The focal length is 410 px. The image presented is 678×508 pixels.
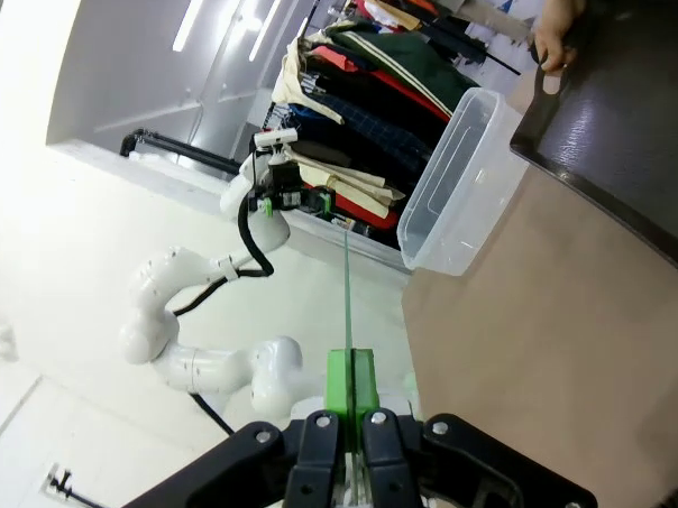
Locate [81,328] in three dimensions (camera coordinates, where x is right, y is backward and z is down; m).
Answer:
(-1.665, -2.215, 0.469)

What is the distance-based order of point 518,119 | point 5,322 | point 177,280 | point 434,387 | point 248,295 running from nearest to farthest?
point 518,119
point 434,387
point 177,280
point 248,295
point 5,322

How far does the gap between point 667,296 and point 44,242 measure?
266.7cm

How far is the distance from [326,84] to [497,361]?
1.547 metres

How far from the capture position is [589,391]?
322 millimetres

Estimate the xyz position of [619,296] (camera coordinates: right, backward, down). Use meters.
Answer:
(0.277, -0.332, 0.041)

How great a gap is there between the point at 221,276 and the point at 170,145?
5.009ft

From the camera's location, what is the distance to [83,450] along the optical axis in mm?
2249

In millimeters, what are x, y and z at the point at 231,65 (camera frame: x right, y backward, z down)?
(-1289, -4382, -2262)

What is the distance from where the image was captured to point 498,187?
60.6cm

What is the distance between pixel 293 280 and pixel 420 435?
6.196 feet

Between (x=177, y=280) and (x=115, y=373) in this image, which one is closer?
(x=177, y=280)

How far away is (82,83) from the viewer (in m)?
1.826

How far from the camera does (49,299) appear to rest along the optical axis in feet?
7.023

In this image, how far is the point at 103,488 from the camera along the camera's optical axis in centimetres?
209.7

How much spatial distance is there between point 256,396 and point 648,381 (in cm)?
75.8

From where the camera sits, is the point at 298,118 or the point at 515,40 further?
the point at 515,40

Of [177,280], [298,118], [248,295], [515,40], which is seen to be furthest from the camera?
[515,40]

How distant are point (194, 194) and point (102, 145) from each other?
1.054 m

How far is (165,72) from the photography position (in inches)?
111.38

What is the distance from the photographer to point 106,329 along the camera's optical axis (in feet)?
7.219

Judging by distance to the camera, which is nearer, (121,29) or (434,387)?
(434,387)

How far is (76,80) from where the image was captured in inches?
69.12
